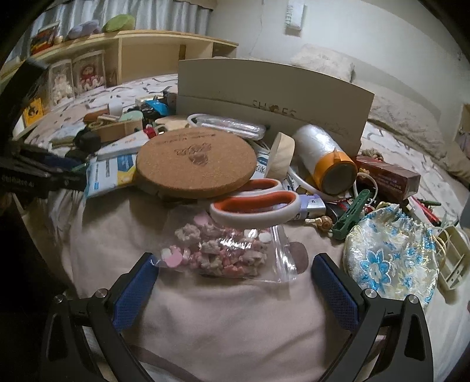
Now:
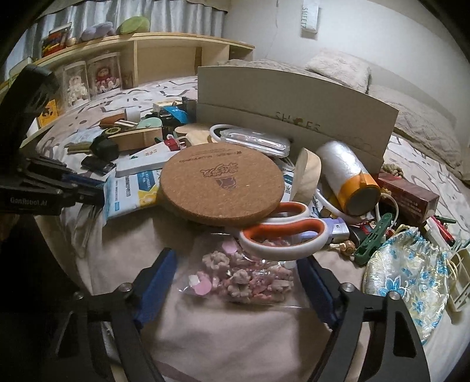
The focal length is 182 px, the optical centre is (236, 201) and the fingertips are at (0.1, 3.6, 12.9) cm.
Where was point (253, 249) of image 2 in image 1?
[222, 218]
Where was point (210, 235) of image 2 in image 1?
[182, 210]
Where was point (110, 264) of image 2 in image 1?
[89, 245]
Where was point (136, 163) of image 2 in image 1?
[116, 148]
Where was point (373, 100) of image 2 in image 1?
[350, 85]
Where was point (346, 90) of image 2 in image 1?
[323, 76]
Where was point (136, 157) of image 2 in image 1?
[116, 144]
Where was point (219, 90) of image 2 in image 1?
[198, 82]
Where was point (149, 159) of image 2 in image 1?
[129, 145]
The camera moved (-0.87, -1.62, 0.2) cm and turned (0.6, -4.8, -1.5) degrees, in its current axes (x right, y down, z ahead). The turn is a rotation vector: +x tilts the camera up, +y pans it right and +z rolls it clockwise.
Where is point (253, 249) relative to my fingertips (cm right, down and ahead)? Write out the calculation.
Match in image 1: (222, 218)
Lens distortion: small
Without the rotation = (222, 218) rotated by (-0.6, 4.8, 1.5) degrees = (237, 220)
Disparity in y = 220 - 249 = -29 px
Pixels from centre = 220 - 201 = 19 px
Depth = (focal length · move down - pixels from centre · move ahead) / disparity = (182 · (-1.62) - 19 · 0.2) / (-29) = (-294.84 - 3.8) / (-29) = -298.64 / (-29) = 10.3 cm
Right of the camera = (x - centre x) · depth / focal length = (253 - 236) · 10.3 / 182 = 1.0 cm
Down from the camera = (y - centre y) · depth / focal length = (249 - 201) · 10.3 / 182 = 2.7 cm
From the fingertips = (right, down, depth) - fingertips = (1.0, 2.7, 10.3) - (0.1, 3.6, 12.9) = (0.9, -0.9, -2.6) cm
Between the fingers? maybe
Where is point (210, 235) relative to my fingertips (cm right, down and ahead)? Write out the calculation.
Match in image 1: (182, 210)
Lens distortion: small
Without the rotation = (182, 210) rotated by (-0.6, 4.8, 1.5) degrees = (198, 211)
Disparity in y = 211 - 235 = -24 px
Pixels from centre = 211 - 201 = 10 px
Depth = (focal length · move down - pixels from centre · move ahead) / disparity = (182 · (-1.62) - 10 · 0.2) / (-24) = (-294.84 - 2) / (-24) = -296.84 / (-24) = 12.4 cm
Right of the camera ≈ -1.9 cm
Down from the camera ≈ 2.4 cm
From the fingertips = (right, down, depth) - fingertips = (-1.9, 2.4, 12.4) - (0.1, 3.6, 12.9) = (-2.0, -1.2, -0.5) cm
Between the fingers? maybe
